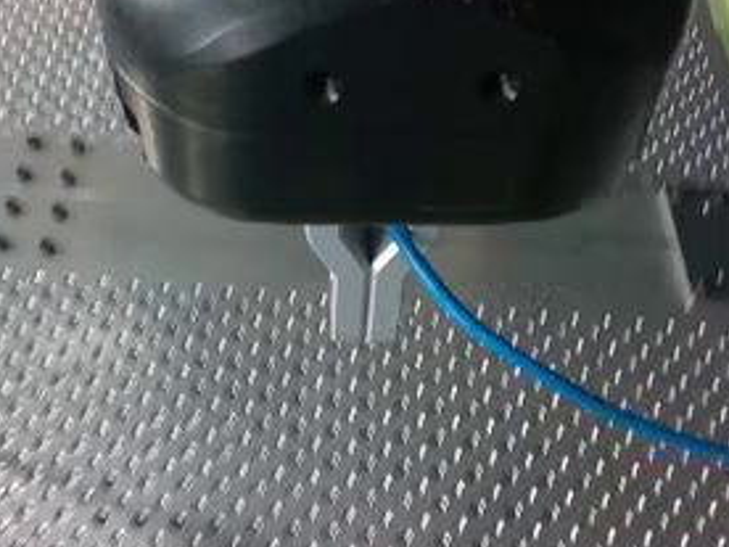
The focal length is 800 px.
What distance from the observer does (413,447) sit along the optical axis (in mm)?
457

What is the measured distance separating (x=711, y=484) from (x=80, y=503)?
34.8 cm

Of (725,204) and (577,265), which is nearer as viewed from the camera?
(577,265)

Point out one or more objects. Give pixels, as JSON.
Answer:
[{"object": "blue cable", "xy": [558, 387]}]

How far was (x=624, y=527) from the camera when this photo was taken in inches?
17.51

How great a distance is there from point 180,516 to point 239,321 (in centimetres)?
12.5

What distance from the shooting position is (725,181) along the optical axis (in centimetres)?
60.4

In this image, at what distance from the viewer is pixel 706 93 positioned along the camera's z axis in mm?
658

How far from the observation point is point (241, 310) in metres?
0.497

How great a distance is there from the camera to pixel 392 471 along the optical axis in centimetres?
44.7

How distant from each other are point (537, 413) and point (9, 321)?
0.322 meters

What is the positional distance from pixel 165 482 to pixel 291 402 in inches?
3.32

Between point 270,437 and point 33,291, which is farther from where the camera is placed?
point 33,291

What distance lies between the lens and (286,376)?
474mm

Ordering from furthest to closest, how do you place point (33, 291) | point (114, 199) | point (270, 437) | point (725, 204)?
point (725, 204), point (114, 199), point (33, 291), point (270, 437)

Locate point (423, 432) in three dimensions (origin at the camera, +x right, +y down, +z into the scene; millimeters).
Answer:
(34, 91, 463)

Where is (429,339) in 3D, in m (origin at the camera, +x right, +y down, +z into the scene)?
(0.040, 0.041, 0.498)

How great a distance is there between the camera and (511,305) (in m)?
0.520
